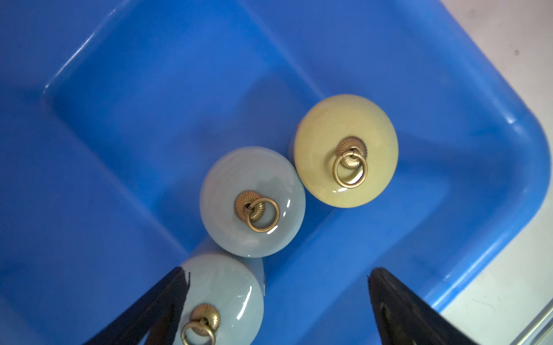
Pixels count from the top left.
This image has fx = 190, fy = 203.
[request] Can you tell how far the tea canister @ (342,149) is from the camera?
[reply] 13.5 centimetres.
[request] How far is the blue basket from where the picture was taken?
[reply] 22.6 centimetres.
[request] Can you estimate how wide the tea canister @ (342,149) actually is?
[reply] 7.8 centimetres.
